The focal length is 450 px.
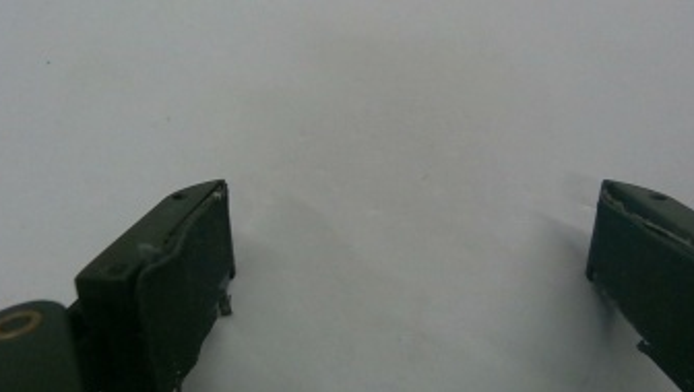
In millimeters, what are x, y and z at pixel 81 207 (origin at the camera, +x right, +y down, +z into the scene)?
(-68, 3, 118)

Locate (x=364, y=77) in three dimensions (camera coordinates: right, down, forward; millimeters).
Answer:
(5, -36, 134)

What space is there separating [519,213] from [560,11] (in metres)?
0.078

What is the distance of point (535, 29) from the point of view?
0.462ft

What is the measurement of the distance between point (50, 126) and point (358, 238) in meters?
0.093

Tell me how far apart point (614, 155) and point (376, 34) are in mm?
80

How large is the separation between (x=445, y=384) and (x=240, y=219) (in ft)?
0.205

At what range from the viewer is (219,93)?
0.437 ft

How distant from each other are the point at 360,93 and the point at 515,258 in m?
0.063

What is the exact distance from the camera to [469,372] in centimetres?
9.9

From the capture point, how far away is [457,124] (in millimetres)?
126

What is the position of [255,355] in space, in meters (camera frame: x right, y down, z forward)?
(-0.020, 0.035, 0.102)

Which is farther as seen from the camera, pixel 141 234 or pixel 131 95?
pixel 131 95

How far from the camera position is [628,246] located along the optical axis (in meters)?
0.078

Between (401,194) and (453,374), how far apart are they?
45mm

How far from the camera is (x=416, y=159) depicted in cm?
12.2

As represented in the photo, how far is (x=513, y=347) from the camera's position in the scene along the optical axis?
0.332 ft

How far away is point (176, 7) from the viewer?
0.150 metres

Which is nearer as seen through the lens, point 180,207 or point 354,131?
point 180,207

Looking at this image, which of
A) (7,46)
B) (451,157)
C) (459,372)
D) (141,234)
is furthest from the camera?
(7,46)

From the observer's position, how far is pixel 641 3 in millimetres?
145

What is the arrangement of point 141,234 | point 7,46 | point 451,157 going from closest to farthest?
point 141,234, point 451,157, point 7,46

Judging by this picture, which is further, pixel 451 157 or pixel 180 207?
pixel 451 157
